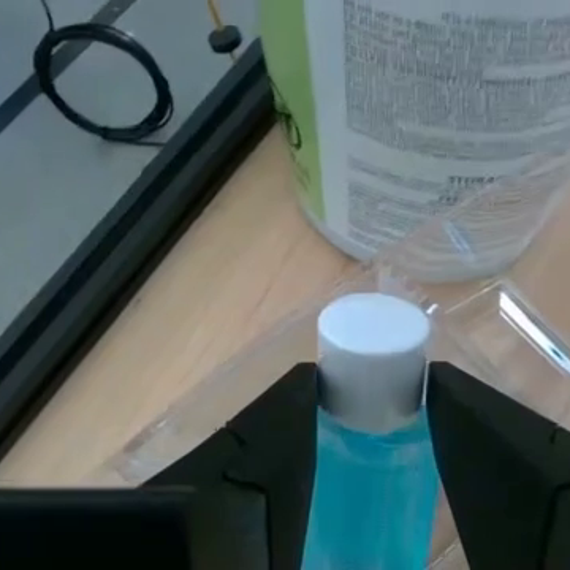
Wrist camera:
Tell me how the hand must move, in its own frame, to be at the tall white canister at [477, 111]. 2.2 cm to the right / 5.4 cm up / 1.6 cm forward
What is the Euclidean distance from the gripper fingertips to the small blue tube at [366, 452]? 1.5 cm
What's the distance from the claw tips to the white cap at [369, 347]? 1.5 cm
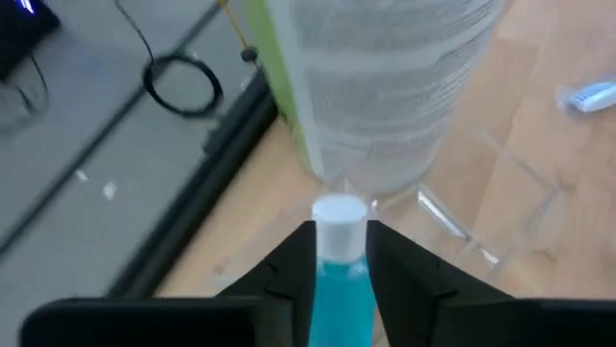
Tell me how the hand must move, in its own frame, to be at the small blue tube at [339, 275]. 0.1 cm to the right / 2.0 cm down / 0.2 cm forward
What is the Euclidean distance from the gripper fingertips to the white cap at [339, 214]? 0.8 cm
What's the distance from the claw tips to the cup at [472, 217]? 12.2 cm
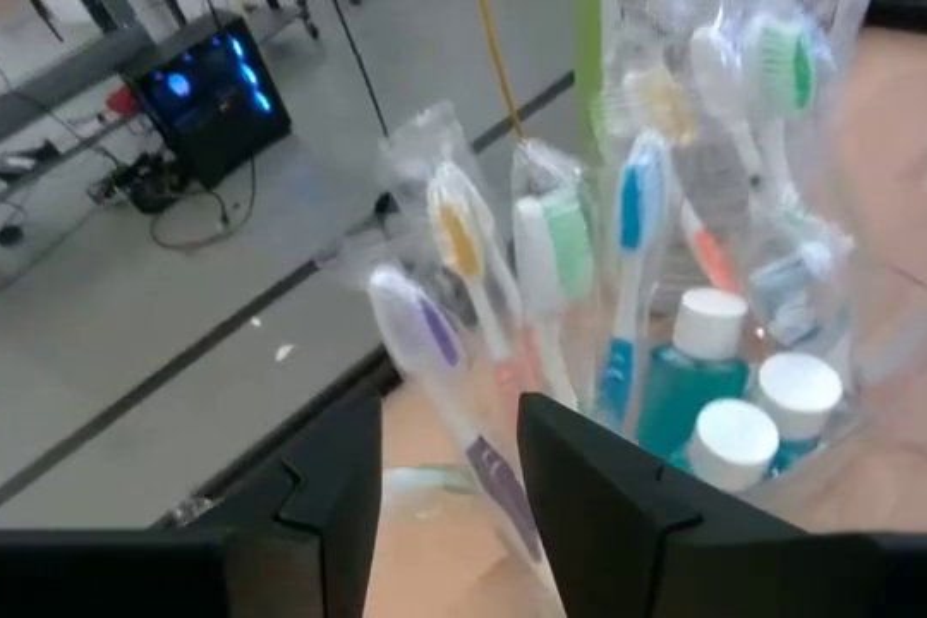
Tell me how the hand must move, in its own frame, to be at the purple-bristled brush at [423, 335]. 0.4 cm to the left / 0.9 cm up / 1.8 cm forward
